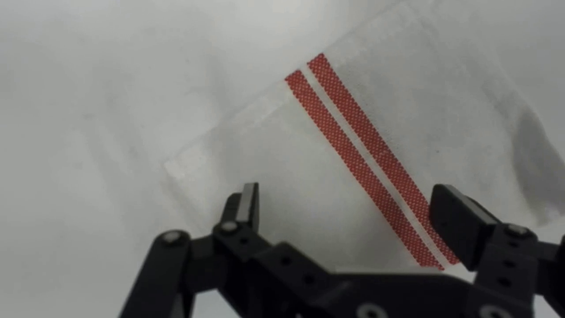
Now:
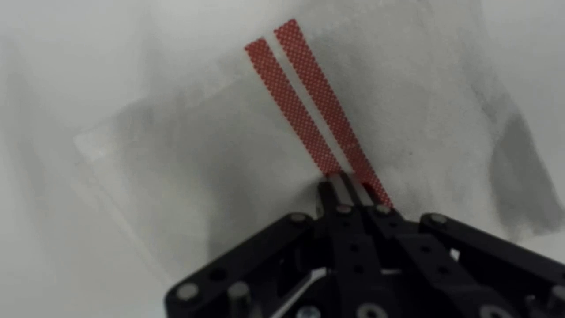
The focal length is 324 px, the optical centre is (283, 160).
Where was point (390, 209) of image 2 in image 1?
on the gripper
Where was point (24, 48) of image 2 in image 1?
[224, 91]
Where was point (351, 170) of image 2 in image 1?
moved
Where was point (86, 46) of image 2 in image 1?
[268, 74]
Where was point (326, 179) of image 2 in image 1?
moved
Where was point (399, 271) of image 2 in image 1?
on the gripper
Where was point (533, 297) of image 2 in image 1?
on the gripper
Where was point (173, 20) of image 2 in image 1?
[332, 29]
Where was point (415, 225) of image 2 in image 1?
on the gripper
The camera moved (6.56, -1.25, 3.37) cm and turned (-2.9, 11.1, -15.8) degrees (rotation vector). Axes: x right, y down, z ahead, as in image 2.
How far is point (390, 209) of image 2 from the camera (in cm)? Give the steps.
In image 1: it moves with the camera, so can't triangulate
Estimated depth ≈ 13.0 cm
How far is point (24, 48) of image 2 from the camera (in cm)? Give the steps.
In image 1: (224, 91)
Lens distortion: small
With the camera's turn undone = (224, 91) rotated by (2.9, -11.1, 15.8) degrees = (181, 46)
Parallax in x = 181 - 24 = 157 px
Pixels from centre = 181 - 283 = -102 px
Depth = (focal length · move right - pixels from centre · move ahead) / parallax = (324 · 6.56 - (-102) · 3.37) / 157 = (2125.44 - (-343.74)) / 157 = 2469.18 / 157 = 15.7 cm
